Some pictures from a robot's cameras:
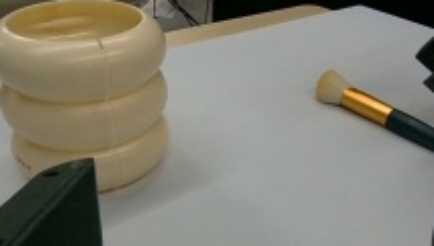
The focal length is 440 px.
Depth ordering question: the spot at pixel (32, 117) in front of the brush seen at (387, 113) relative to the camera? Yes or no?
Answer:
yes
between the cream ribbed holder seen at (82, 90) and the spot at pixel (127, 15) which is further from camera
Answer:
the spot at pixel (127, 15)
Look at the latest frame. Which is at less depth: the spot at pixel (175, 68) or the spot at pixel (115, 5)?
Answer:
the spot at pixel (115, 5)
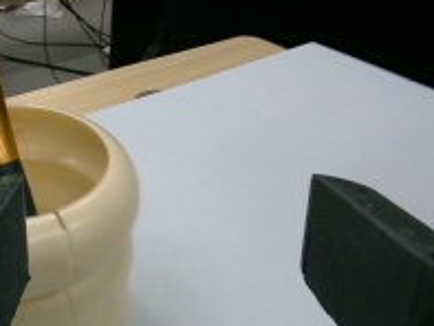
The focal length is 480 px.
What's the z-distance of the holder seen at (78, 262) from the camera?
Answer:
approximately 16.1 cm
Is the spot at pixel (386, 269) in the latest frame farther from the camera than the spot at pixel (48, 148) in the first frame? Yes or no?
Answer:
no
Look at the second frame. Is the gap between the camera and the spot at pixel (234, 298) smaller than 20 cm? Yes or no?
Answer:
no
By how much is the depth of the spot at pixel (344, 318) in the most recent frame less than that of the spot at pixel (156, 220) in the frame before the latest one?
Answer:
17.0 cm
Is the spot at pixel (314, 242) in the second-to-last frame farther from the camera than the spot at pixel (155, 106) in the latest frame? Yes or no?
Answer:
no
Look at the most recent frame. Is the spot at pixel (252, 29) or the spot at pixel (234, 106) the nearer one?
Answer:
the spot at pixel (234, 106)
